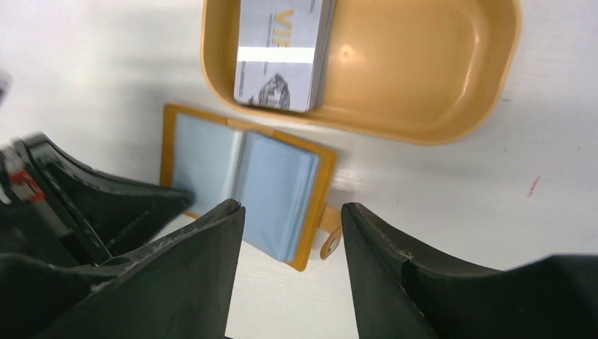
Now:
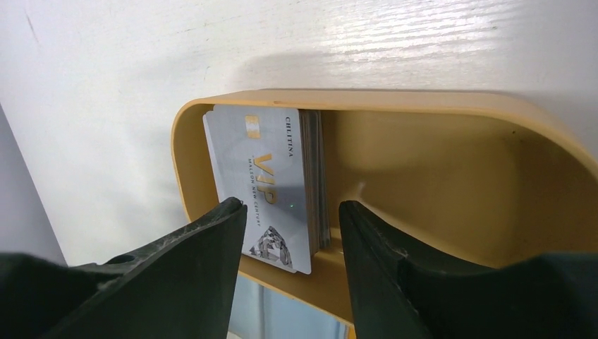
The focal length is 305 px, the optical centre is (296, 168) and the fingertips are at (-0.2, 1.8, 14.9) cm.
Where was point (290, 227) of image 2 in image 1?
[296, 70]
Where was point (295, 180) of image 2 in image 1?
[308, 35]
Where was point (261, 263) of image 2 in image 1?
[258, 108]
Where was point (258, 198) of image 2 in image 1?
[270, 49]
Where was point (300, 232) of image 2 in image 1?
[304, 73]
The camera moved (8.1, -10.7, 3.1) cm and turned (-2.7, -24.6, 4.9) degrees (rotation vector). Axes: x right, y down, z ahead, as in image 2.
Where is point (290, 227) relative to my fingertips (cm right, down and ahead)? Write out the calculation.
In image 1: (296, 70)
Lens distortion: small
With the camera's turn undone = (296, 70) rotated by (2.7, 24.6, -4.9) degrees = (426, 38)
Disparity in y = 38 - 227 = -189 px
Pixels from centre = 38 - 168 = -130 px
Depth = (focal length * move down - pixels from centre * move ahead) / disparity = (305 * (-10.7) - (-130) * 3.1) / (-189) = (-3263.5 - (-403)) / (-189) = -2860.5 / (-189) = 15.1 cm
Right of the camera = (x - centre x) * depth / focal length = (290 - 296) * 15.1 / 305 = -0.3 cm
Down from the camera = (y - centre y) * depth / focal length = (227 - 168) * 15.1 / 305 = 2.9 cm
From the fingertips = (right, down, depth) - fingertips = (-0.3, 2.9, 15.1) - (-0.2, 1.8, 14.9) = (-0.1, 1.1, 0.2) cm
Would the fingertips close on that exact spot? yes
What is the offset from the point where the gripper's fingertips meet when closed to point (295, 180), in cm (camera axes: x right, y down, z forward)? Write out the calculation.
In image 1: (308, 35)
Lens distortion: small
With the camera's turn undone = (308, 35) rotated by (2.7, 24.6, -4.9) degrees = (438, -6)
Disparity in y = -6 - 180 = -186 px
Pixels from centre = -6 - 168 = -174 px
Depth = (focal length * move down - pixels from centre * move ahead) / disparity = (305 * (-10.7) - (-174) * 3.1) / (-186) = (-3263.5 - (-539.4)) / (-186) = -2724.1 / (-186) = 14.6 cm
Right of the camera = (x - centre x) * depth / focal length = (295 - 296) * 14.6 / 305 = 0.0 cm
Down from the camera = (y - centre y) * depth / focal length = (180 - 168) * 14.6 / 305 = 0.6 cm
From the fingertips = (right, down, depth) - fingertips = (0.0, 0.6, 14.6) - (-0.2, 1.8, 14.9) = (0.2, -1.2, -0.3) cm
Would the fingertips close on that exact spot? maybe
